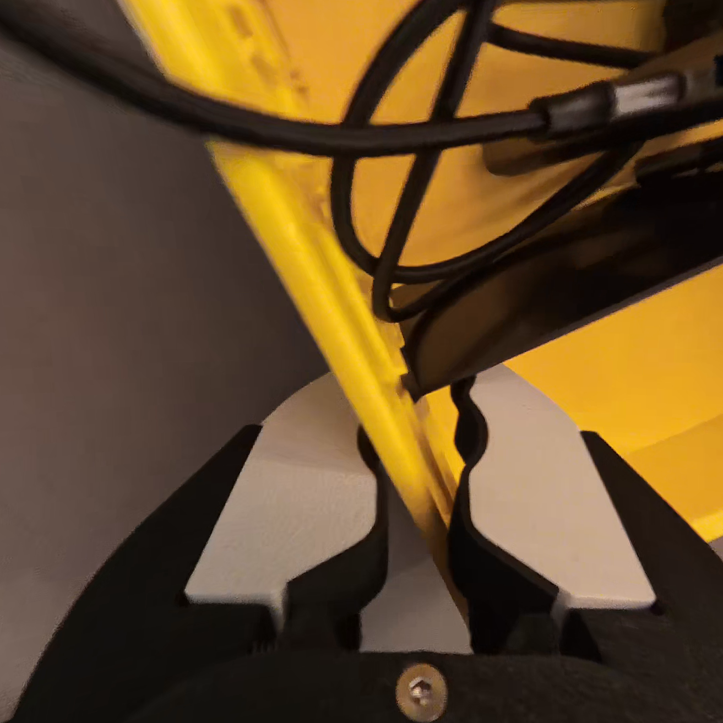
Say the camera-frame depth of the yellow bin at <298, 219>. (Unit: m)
Around 0.068 metres

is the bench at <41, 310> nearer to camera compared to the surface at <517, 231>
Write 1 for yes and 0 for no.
0

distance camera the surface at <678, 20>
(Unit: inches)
Around 4.9 inches

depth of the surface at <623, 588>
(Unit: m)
Around 0.057 metres

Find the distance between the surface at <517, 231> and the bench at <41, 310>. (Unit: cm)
Around 16.0 centimetres

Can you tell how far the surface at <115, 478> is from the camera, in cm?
Around 19.9 centimetres

